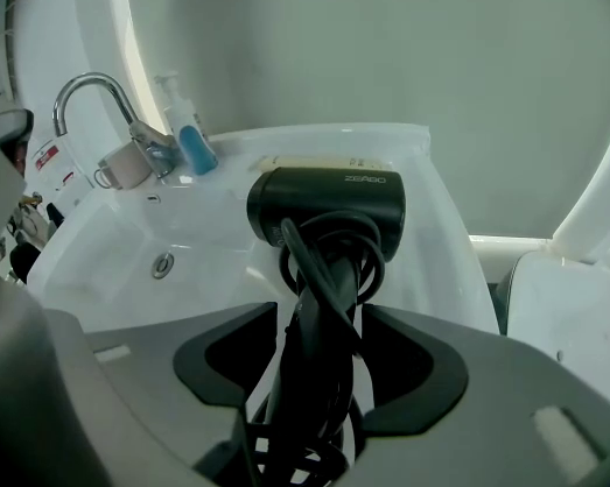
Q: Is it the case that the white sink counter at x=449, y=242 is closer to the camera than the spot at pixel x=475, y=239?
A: Yes.
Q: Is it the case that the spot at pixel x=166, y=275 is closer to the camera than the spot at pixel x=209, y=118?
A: Yes.
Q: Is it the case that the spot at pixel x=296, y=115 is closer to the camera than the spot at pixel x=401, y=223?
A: No.
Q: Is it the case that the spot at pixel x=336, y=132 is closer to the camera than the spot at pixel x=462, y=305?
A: No.
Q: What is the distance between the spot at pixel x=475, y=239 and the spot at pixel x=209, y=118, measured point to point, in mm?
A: Around 887 mm.
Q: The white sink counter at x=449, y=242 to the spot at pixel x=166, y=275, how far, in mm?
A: Around 486 mm.
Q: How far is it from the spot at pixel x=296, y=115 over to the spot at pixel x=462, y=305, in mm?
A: Around 440 mm.
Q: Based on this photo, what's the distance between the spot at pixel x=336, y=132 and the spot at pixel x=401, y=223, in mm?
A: Around 180 mm.
